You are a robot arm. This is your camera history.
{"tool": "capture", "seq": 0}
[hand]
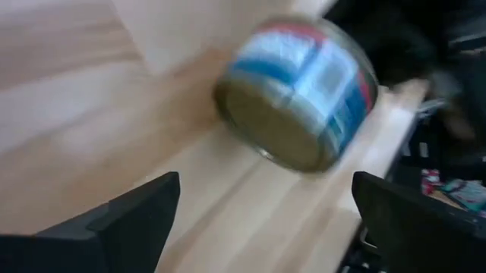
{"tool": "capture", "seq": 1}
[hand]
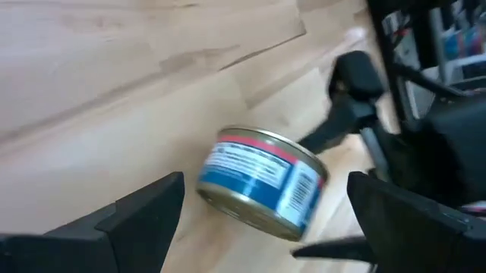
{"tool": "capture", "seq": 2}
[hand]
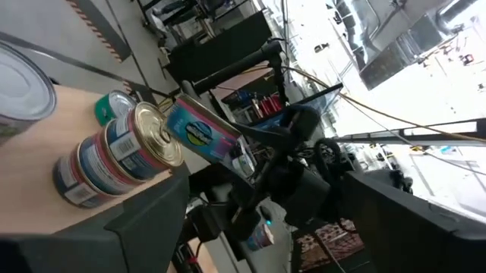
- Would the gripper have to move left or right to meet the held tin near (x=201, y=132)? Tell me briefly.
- left
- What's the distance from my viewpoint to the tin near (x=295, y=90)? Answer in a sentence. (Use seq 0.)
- The tin near (x=295, y=90) sits about 10.6 cm away.
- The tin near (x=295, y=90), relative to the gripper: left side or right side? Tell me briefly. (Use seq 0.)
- Right.
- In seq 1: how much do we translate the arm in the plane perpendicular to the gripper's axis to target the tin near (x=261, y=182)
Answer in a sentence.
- Move 0.1 cm to the left and 1.3 cm down.
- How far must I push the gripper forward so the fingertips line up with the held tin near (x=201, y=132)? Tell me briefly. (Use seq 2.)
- Around 15.2 cm forward.
